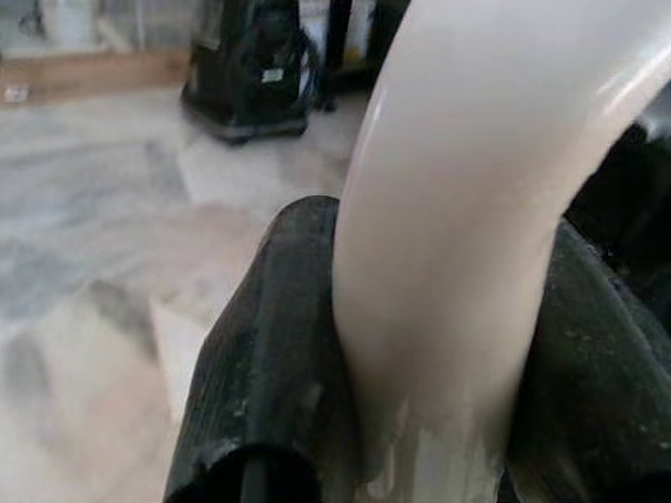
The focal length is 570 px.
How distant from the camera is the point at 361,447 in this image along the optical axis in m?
0.07

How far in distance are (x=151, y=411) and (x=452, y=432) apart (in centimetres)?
88.3

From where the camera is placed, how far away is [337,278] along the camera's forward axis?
62mm

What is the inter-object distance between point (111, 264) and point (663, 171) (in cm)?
96.2

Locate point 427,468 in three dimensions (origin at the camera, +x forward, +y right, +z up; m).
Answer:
(0.066, 0.011, -0.025)

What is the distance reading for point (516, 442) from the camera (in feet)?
0.21

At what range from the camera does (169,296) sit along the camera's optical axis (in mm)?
1034

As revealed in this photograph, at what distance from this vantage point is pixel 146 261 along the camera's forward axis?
1.09 m

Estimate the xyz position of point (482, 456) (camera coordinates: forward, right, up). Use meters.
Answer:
(0.066, 0.017, -0.023)

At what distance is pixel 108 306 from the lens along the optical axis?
3.263ft

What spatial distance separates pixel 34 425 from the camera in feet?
2.72

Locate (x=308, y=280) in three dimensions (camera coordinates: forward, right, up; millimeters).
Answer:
(65, -3, -3)

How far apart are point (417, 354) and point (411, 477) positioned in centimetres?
1.8

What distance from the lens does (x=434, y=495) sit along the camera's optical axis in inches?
2.70

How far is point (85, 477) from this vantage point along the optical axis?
78.9 cm

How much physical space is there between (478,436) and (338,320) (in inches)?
0.80

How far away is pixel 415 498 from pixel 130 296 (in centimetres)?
102.5
